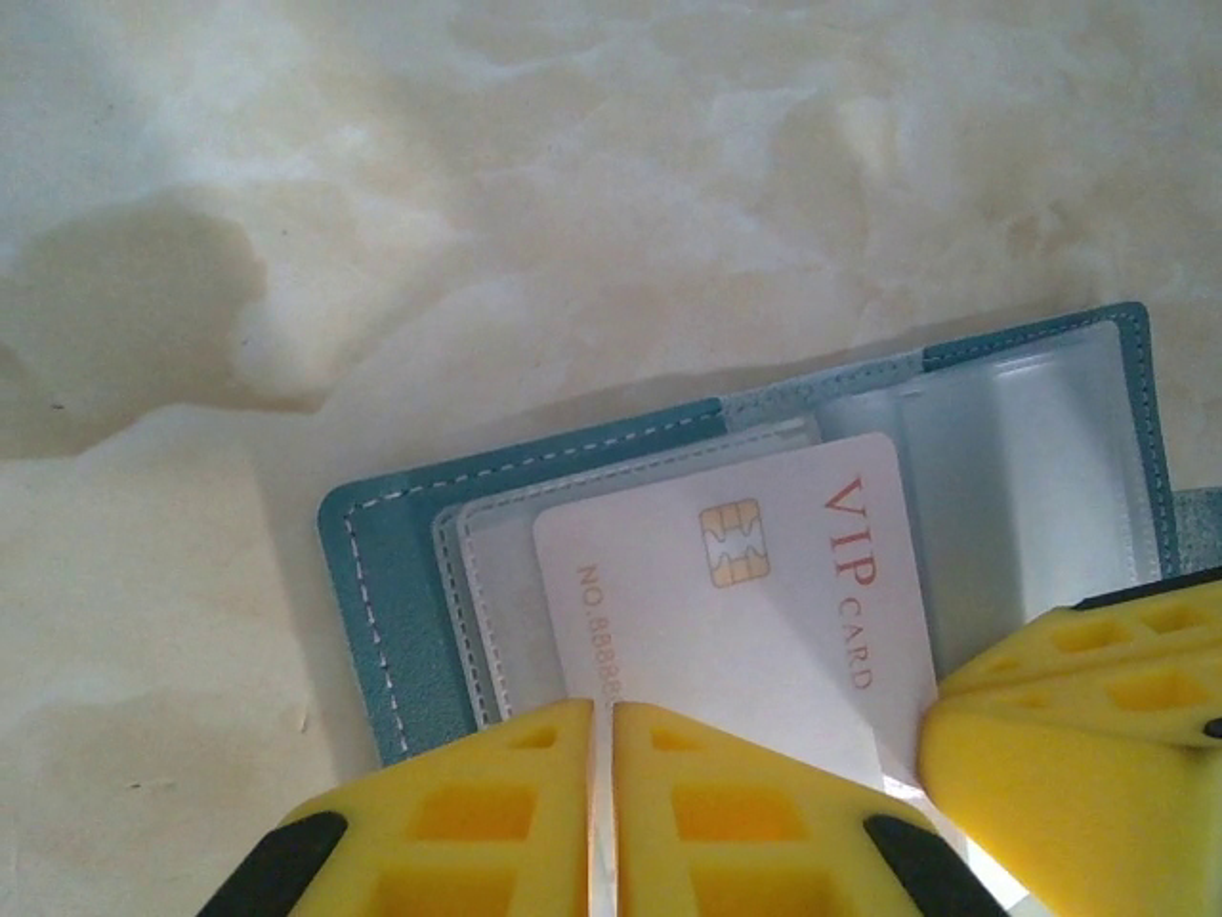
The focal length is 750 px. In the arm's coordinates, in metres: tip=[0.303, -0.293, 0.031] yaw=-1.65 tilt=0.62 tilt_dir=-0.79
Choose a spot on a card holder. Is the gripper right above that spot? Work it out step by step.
Card holder: pixel (392, 575)
Going straight down, the gripper lands at: (555, 700)
Gap right in the picture ≈ -0.024 m
Gap up in the picture ≈ 0.020 m
Picture right, in the arm's axes = (cos(yaw), sin(yaw)) = (cos(-1.65), sin(-1.65)) = (-0.079, -0.997)
Picture up, in the arm's axes = (-sin(yaw), cos(yaw)) = (0.997, -0.079)
Move = gap right * picture right + gap up * picture up = -0.024 * (-0.079, -0.997) + 0.020 * (0.997, -0.079) = (0.022, 0.022) m
Goal = tip + move = (0.303, -0.293) + (0.022, 0.022) = (0.325, -0.271) m
Distance to move = sqrt(0.022^2 + 0.022^2) = 0.031 m
Lined up (within 0.02 m)? 0.031 >= 0.02, so no
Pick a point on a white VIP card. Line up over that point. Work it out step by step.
White VIP card: pixel (764, 612)
Going straight down, the gripper lands at: (555, 700)
Gap right in the picture ≈ 0.024 m
Gap up in the picture ≈ 0.014 m
Picture right, in the arm's axes = (cos(yaw), sin(yaw)) = (cos(-1.65), sin(-1.65)) = (-0.079, -0.997)
Picture up, in the arm's axes = (-sin(yaw), cos(yaw)) = (0.997, -0.079)
Move = gap right * picture right + gap up * picture up = 0.024 * (-0.079, -0.997) + 0.014 * (0.997, -0.079) = (0.012, -0.025) m
Goal = tip + move = (0.303, -0.293) + (0.012, -0.025) = (0.315, -0.318) m
Distance to move = sqrt(0.012^2 + (-0.025)^2) = 0.028 m
Lined up before the move (within 0.02 m)? 0.028 >= 0.02, so no
